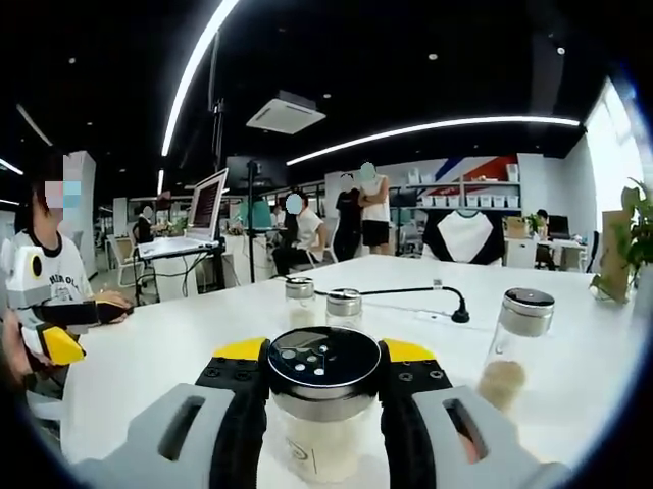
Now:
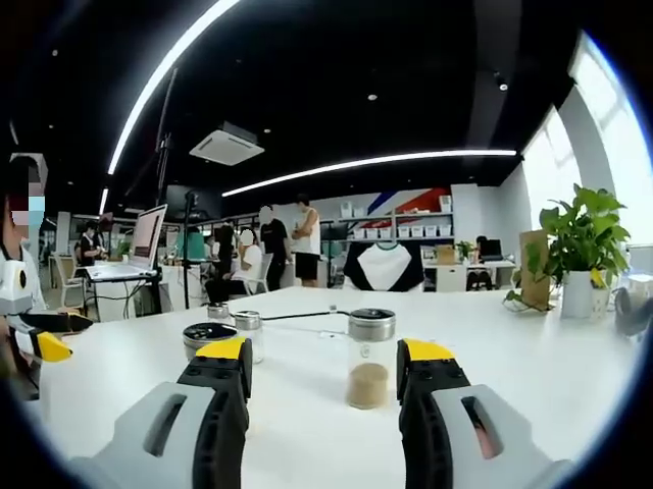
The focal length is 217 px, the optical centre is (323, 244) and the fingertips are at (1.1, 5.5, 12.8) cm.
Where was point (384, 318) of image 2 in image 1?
[545, 304]
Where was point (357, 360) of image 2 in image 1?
[491, 356]
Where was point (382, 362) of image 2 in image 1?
[519, 360]
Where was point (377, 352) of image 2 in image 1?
[514, 348]
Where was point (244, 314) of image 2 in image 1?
[340, 293]
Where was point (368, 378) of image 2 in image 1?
[508, 382]
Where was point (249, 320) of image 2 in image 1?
[348, 302]
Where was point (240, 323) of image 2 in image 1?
[333, 306]
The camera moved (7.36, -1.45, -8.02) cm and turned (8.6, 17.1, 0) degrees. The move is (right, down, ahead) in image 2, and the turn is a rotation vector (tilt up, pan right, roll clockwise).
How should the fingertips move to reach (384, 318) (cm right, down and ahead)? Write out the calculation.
Same point in image 1: (545, 304)
Lens distortion: too large to triangulate
Depth by eye ≈ 21.4 cm
Right of the camera ≈ 6.4 cm
Down from the camera ≈ 7.8 cm
Offset = (right, down, depth) − fingertips = (6.4, 7.8, 21.4) − (1.1, 5.5, 12.8) = (5.3, 2.3, 8.6) cm
If I closed now, would that point be between the fingertips? no
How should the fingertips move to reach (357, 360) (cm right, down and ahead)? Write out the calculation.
Same point in image 1: (491, 356)
Lens distortion: too large to triangulate
Depth by eye ≈ 21.4 cm
Right of the camera ≈ 3.7 cm
Down from the camera ≈ 12.8 cm
Offset = (right, down, depth) − fingertips = (3.7, 12.8, 21.4) − (1.1, 5.5, 12.8) = (2.6, 7.3, 8.6) cm
If I closed now, would that point be between the fingertips? no
